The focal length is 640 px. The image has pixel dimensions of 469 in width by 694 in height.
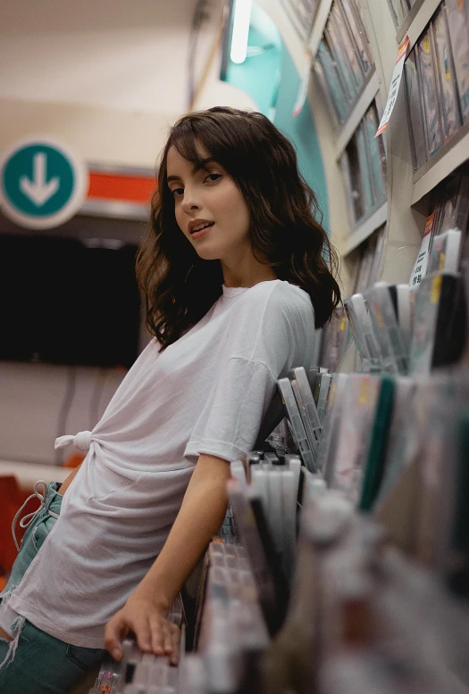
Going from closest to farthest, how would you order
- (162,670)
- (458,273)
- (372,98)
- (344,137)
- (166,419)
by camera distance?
(458,273)
(162,670)
(166,419)
(372,98)
(344,137)

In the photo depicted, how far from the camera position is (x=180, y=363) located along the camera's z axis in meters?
1.13

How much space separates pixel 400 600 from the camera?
427 millimetres

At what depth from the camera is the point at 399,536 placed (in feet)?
1.57

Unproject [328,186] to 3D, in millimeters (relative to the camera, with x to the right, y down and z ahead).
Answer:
(389, -665, 2652)

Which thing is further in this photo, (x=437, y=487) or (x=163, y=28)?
(x=163, y=28)

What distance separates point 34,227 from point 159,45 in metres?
1.35

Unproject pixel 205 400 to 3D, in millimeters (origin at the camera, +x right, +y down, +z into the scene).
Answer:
(-51, 91, 1097)

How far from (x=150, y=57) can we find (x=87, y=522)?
350 centimetres

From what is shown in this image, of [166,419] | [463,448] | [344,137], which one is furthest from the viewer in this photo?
[344,137]

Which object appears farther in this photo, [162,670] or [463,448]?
[162,670]

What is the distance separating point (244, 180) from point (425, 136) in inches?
14.8

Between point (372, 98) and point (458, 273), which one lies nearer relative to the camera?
point (458, 273)

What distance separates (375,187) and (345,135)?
42cm

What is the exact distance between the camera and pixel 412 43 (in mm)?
1279

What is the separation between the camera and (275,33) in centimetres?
302

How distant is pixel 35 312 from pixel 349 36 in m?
2.54

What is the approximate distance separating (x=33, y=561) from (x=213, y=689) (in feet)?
2.57

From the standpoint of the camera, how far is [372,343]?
2.43ft

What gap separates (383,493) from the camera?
51cm

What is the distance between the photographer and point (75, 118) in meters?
3.79

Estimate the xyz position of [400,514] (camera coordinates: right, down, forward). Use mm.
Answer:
(125, 126, 481)

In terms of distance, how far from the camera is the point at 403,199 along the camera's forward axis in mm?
1352
